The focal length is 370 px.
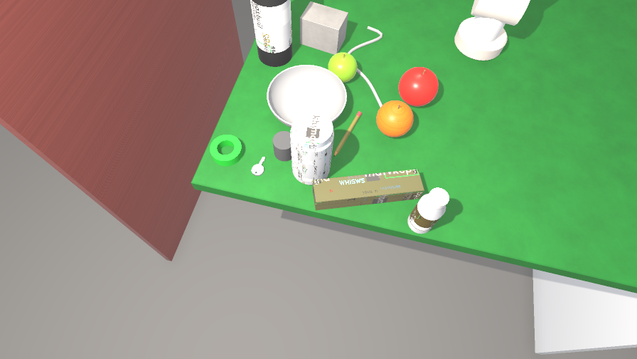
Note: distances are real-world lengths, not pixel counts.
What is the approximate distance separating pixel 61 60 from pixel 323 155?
527mm

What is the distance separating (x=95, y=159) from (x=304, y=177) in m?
0.518

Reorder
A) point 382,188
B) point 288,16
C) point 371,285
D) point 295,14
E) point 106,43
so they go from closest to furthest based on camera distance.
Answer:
point 382,188
point 288,16
point 106,43
point 295,14
point 371,285

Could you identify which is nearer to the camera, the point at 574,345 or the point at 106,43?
the point at 106,43

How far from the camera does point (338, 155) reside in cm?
71.6

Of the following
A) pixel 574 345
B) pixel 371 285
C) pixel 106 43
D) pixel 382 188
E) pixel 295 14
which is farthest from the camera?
pixel 371 285

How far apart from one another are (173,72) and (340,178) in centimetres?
71.1

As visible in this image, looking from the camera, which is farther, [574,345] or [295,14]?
[574,345]

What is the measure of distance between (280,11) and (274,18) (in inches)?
0.75

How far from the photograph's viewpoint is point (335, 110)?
2.453 ft

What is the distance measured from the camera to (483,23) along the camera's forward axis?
79.0 centimetres

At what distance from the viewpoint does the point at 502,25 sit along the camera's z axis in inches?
30.95

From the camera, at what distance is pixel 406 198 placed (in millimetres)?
669

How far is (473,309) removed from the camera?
1.334 metres

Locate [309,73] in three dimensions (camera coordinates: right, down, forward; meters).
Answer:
(-0.018, -0.220, 0.772)

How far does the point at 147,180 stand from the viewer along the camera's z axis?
1.085 meters

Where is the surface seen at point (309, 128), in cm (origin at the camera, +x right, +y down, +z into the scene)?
(-1.4, -7.8, 57.5)

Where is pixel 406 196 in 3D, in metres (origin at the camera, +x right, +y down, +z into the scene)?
(0.155, 0.030, 0.660)

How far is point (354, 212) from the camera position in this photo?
0.663 meters

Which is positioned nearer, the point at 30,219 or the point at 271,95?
the point at 271,95

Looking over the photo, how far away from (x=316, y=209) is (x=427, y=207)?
19.2 centimetres

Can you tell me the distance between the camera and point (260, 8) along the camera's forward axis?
27.03 inches

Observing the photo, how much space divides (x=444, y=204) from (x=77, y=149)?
737 millimetres
